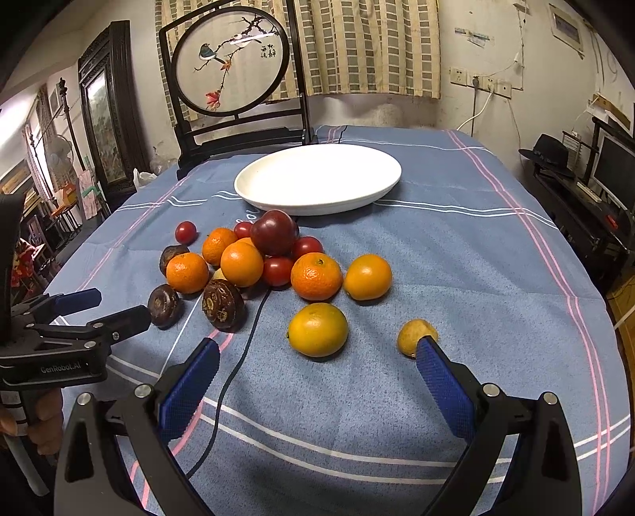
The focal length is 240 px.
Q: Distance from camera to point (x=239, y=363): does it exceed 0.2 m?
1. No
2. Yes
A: 1. No
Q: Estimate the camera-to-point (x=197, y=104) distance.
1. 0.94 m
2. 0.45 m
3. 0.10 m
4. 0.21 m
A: 2. 0.45 m
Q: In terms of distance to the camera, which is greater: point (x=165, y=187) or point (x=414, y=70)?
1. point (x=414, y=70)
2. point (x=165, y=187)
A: 1. point (x=414, y=70)
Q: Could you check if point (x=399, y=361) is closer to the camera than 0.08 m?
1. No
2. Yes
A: 1. No
